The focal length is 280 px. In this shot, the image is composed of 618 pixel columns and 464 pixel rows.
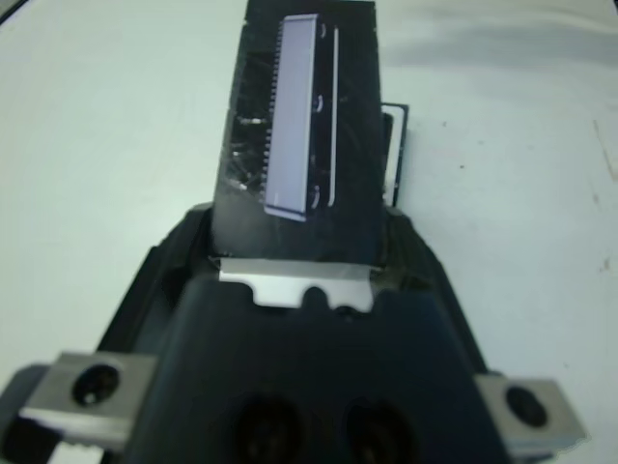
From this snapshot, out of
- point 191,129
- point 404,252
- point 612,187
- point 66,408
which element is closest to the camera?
point 66,408

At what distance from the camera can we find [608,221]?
7.52 inches

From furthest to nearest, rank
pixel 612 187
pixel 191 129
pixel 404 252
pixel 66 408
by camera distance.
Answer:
pixel 191 129
pixel 612 187
pixel 404 252
pixel 66 408

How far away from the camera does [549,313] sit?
0.565 ft

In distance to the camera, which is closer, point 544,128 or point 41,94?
point 544,128

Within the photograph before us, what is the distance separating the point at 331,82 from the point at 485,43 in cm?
29.0

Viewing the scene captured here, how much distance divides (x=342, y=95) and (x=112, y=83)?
347mm

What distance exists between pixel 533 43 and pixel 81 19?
0.589 meters

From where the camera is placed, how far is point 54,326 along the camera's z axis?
0.206 meters

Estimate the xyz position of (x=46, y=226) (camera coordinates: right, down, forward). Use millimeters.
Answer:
(-218, -6, 247)

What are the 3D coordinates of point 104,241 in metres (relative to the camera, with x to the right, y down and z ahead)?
(-0.156, 0.006, 0.233)

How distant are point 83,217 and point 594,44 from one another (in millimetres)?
515

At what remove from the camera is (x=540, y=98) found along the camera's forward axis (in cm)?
24.4

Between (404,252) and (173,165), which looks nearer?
(404,252)

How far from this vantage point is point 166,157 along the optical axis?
0.267 m

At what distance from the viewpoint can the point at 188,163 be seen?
10.24 inches

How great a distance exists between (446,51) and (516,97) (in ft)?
0.274

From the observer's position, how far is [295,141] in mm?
96

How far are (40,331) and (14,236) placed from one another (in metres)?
0.101

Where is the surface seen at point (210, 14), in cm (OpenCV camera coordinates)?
(-10.8, -28.4, 36.6)

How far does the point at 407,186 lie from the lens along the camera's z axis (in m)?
0.222

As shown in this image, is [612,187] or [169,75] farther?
[169,75]

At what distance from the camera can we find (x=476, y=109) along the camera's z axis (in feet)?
0.810
